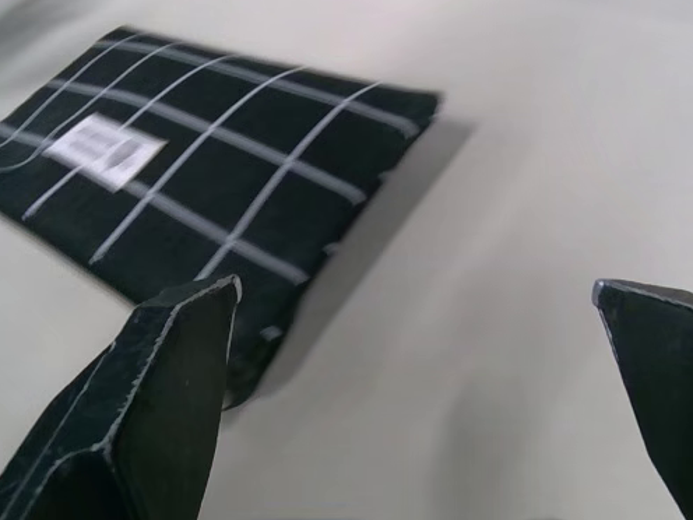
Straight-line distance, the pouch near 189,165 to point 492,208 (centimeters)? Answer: 12.4 centimeters.
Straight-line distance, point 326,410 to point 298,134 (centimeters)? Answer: 10.9 centimeters.
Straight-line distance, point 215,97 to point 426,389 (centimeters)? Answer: 16.1 centimeters.
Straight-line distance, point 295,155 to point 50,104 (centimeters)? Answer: 15.8 centimeters.
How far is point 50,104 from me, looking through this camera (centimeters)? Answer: 29.0 centimeters.
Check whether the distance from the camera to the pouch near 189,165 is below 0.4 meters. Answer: Yes.
